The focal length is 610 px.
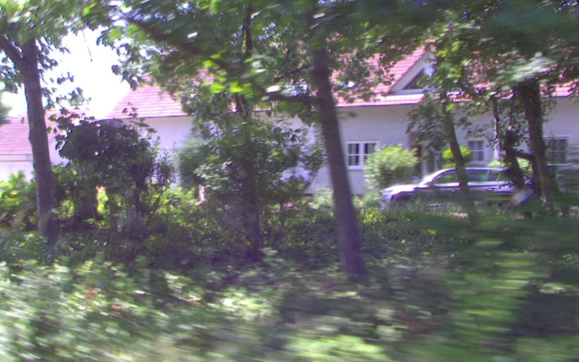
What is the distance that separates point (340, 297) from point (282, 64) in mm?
11285

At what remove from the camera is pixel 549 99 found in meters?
10.1

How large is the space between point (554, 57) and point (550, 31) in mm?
3098

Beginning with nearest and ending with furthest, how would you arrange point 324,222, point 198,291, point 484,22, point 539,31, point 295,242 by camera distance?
point 539,31
point 484,22
point 198,291
point 295,242
point 324,222

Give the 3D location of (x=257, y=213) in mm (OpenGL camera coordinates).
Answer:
(-510, -478, -9278)

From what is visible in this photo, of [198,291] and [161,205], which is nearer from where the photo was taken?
[198,291]

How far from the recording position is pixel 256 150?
8760mm

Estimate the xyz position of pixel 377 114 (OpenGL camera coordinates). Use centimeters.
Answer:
(364, 274, -2713)

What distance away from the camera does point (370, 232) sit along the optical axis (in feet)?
40.2

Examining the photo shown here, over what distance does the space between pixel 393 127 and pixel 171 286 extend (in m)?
21.9

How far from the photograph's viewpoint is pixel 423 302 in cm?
644

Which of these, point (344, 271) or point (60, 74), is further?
point (60, 74)

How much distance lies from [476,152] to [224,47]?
72.0 ft

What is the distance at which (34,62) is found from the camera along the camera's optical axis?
988cm

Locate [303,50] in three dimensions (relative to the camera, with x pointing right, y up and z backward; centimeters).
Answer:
(13, 148, -731)

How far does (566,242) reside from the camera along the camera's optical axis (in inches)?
165

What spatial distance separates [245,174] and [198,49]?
3760 millimetres

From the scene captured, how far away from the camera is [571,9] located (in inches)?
168

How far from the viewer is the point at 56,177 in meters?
12.0

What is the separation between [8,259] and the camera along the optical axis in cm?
651

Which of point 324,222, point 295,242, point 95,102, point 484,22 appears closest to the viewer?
point 484,22

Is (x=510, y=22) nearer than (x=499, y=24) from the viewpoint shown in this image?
Yes

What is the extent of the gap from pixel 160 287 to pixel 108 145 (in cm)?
262
